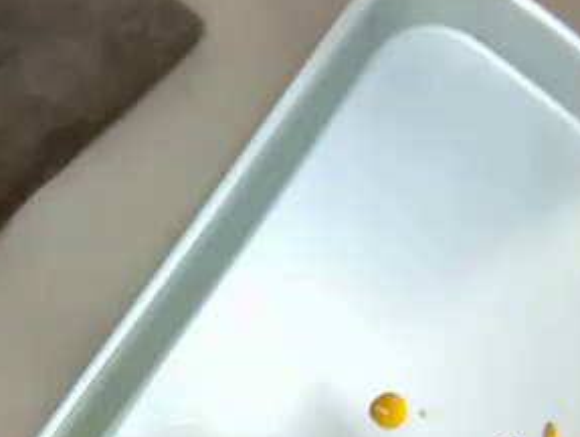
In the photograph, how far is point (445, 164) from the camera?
10.72 inches

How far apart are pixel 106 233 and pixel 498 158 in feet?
0.488

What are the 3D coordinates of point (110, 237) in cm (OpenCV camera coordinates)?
(-6.1, 0.6, 24.5)

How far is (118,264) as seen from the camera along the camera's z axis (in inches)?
9.58

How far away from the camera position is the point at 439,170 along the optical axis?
0.271m

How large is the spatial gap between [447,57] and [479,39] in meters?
0.016

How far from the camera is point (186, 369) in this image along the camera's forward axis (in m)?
0.240

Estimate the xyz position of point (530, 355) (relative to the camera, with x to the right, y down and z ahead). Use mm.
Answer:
(91, 49, 263)

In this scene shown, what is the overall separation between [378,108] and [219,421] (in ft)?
0.415

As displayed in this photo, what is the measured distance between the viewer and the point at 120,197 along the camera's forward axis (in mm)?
248

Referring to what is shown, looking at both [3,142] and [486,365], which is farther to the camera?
[486,365]

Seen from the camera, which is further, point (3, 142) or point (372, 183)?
point (372, 183)

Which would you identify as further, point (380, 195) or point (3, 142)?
point (380, 195)

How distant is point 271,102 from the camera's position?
0.265 meters

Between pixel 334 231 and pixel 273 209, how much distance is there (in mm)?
23

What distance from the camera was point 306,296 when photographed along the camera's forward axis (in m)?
0.253

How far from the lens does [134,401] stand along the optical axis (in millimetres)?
234

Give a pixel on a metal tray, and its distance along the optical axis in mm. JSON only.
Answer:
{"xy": [184, 268], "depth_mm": 226}
